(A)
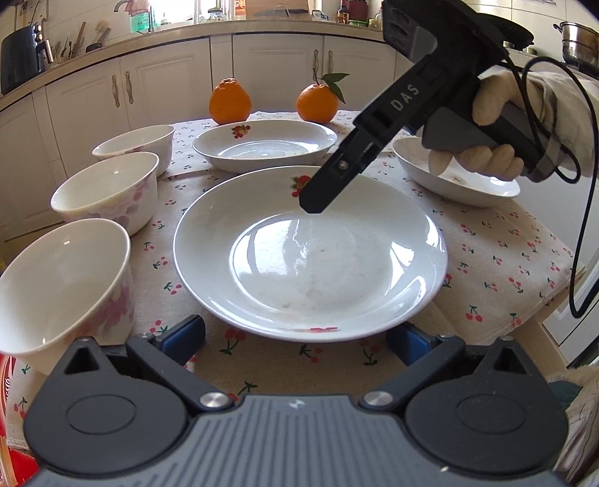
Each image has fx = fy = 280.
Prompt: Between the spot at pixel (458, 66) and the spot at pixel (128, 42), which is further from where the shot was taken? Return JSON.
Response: {"result": "spot at pixel (128, 42)"}

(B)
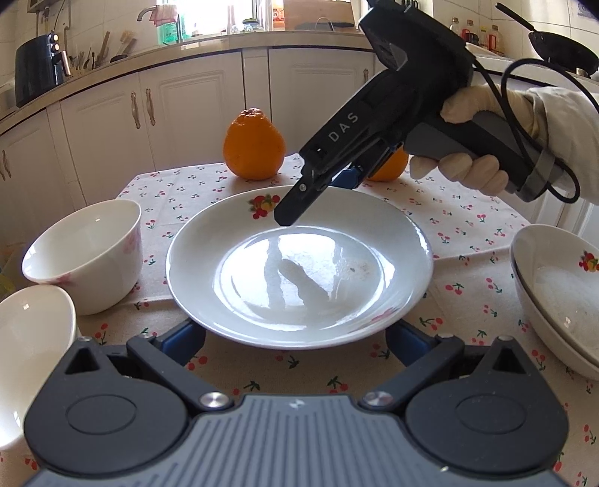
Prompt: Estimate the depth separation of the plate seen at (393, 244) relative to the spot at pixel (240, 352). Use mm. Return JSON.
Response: {"result_mm": 44}

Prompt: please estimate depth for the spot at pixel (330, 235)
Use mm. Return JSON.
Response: {"result_mm": 228}

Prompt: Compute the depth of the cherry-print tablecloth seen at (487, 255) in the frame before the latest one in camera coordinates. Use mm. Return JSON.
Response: {"result_mm": 209}

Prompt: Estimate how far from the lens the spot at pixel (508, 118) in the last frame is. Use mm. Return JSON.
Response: {"result_mm": 125}

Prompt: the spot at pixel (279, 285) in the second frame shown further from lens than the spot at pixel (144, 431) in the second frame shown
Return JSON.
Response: {"result": true}

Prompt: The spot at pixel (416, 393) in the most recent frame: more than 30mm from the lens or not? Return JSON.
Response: {"result": true}

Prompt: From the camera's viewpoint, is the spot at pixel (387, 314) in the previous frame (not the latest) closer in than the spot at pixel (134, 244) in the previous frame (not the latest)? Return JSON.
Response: {"result": true}

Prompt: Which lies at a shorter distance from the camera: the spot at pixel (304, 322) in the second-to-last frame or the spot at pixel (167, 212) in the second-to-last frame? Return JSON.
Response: {"result": "spot at pixel (304, 322) in the second-to-last frame"}

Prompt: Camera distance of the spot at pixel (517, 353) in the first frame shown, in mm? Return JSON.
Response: {"result_mm": 65}

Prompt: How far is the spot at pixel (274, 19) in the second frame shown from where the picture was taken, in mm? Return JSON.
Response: {"result_mm": 994}

